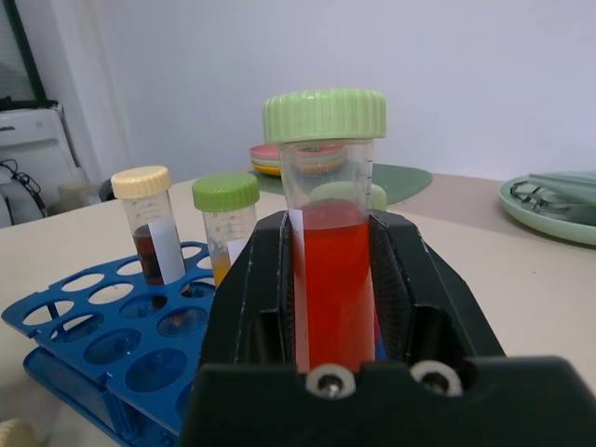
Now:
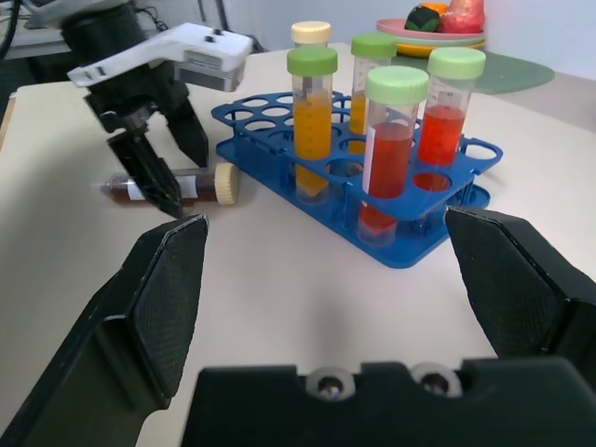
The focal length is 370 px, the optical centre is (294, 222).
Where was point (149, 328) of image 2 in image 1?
on the gripper
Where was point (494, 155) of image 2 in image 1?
hidden
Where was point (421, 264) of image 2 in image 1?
out of view
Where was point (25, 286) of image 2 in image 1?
out of view
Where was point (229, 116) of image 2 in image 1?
[49, 306]
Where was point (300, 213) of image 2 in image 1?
out of view
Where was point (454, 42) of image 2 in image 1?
[332, 159]
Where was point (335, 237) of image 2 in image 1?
out of view
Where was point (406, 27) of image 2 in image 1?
hidden
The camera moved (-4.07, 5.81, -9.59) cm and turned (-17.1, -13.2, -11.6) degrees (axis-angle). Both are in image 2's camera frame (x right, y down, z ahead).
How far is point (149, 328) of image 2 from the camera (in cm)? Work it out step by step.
In image 1: it moves with the camera, so can't triangulate
Depth: about 6.5 cm
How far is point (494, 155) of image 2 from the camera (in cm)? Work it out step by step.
In image 1: hidden, so can't triangulate
Depth: about 33.1 cm
